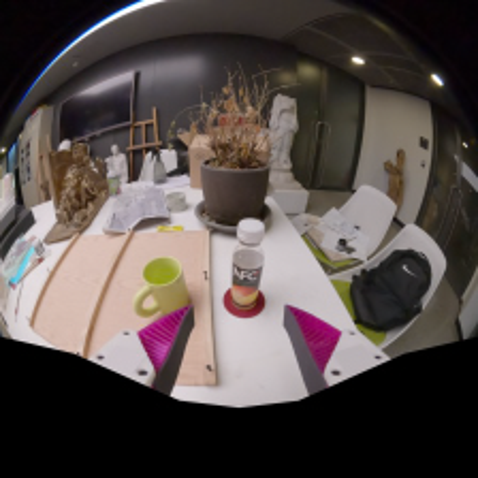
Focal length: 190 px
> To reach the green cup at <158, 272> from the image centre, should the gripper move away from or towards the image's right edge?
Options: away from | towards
away from
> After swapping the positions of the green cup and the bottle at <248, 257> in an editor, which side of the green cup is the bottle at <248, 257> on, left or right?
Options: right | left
left
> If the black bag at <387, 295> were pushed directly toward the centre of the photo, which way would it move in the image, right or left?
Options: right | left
left
